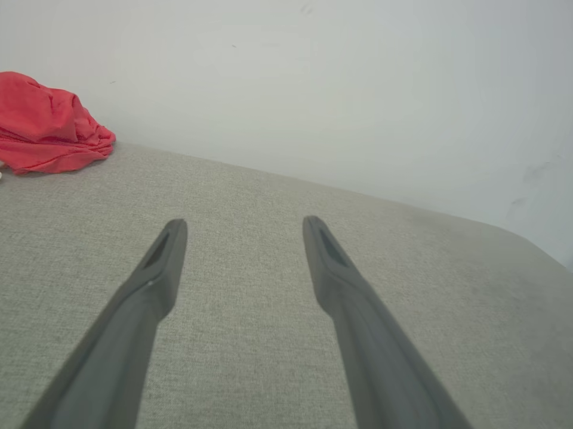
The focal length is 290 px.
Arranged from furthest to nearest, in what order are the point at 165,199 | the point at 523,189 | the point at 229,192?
1. the point at 523,189
2. the point at 229,192
3. the point at 165,199

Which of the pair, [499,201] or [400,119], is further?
[499,201]

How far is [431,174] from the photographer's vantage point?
0.736 m

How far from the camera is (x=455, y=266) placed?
1.298 feet

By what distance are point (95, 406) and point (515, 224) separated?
109.5 cm

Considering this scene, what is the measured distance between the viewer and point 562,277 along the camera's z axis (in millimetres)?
498

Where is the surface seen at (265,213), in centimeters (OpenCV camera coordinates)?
(-2.6, -0.2, 35.5)

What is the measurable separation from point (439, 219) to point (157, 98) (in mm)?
557

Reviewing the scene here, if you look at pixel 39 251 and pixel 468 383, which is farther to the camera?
pixel 468 383

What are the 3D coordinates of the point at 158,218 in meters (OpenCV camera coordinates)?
(-0.128, 0.004, 0.282)

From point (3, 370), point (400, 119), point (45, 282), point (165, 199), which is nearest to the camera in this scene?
point (3, 370)

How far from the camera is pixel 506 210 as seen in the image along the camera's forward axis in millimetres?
853

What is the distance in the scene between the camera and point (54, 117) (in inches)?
10.72

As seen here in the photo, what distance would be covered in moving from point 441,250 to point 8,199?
1.651 feet

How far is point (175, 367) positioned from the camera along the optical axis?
0.180 metres

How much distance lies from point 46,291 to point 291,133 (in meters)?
0.519

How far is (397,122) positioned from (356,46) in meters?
0.186

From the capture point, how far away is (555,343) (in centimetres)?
33.9

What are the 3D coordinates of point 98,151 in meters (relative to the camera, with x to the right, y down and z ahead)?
(-0.229, -0.078, 0.333)

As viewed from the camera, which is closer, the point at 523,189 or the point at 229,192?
the point at 229,192

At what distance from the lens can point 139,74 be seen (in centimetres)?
50.5

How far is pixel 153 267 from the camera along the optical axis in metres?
0.078

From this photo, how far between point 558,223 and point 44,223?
1.248 meters
